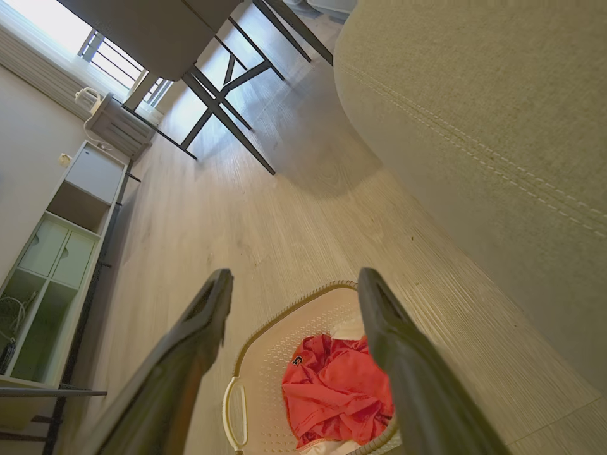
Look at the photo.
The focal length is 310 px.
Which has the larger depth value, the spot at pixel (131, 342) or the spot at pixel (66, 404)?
Of the spot at pixel (131, 342) and the spot at pixel (66, 404), the more distant from the viewpoint is the spot at pixel (66, 404).
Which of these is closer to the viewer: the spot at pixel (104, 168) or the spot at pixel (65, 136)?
Between the spot at pixel (104, 168) and the spot at pixel (65, 136), the one more in the foreground is the spot at pixel (104, 168).
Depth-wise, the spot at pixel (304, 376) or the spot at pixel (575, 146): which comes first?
Of the spot at pixel (304, 376) and the spot at pixel (575, 146), the shallower in depth is the spot at pixel (575, 146).
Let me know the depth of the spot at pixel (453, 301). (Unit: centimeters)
From where the picture was taken, the spot at pixel (453, 301) is about 51 cm away.
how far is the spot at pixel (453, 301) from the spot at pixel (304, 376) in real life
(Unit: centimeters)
The distance of the spot at pixel (304, 376) from the spot at pixel (453, 301) is about 27 cm.
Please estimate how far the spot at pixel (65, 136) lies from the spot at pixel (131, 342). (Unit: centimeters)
distance from the spot at pixel (65, 136) to the spot at pixel (131, 342) is roughly 250 cm
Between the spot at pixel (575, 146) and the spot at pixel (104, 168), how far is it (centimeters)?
Measured point to point, the spot at pixel (104, 168) and the spot at pixel (575, 146) are 283 cm apart.
